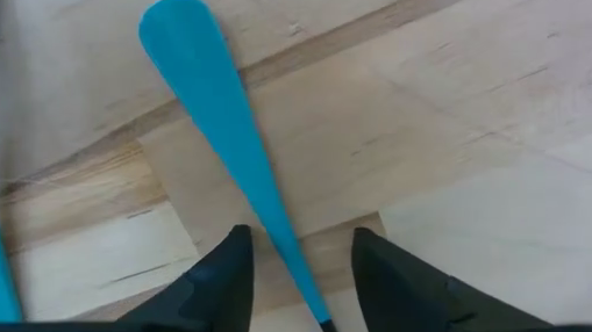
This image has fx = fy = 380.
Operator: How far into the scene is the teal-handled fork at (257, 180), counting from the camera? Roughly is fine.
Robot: about 8 centimeters
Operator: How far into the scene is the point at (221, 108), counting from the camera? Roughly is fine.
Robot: about 7 centimeters
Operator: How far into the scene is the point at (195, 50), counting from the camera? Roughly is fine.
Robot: about 7 centimeters
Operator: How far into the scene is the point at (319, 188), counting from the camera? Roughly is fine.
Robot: about 8 centimeters
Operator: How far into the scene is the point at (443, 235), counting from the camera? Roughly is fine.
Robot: about 9 centimeters
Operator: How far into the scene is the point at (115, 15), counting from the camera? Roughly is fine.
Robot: about 7 centimeters
